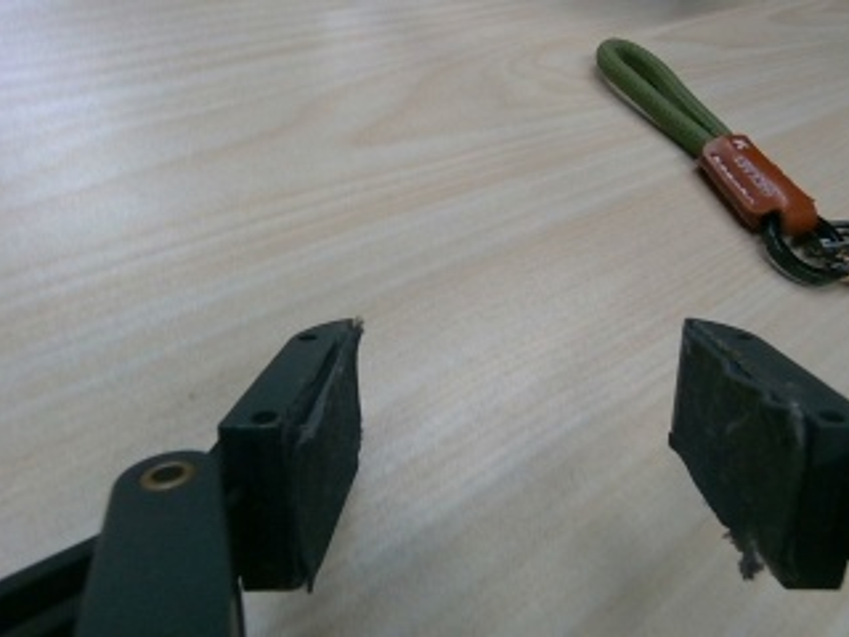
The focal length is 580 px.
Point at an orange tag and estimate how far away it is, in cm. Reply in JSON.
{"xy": [760, 192], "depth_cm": 17.4}
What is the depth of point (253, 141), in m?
0.161
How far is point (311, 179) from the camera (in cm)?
15.6
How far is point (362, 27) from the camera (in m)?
0.207
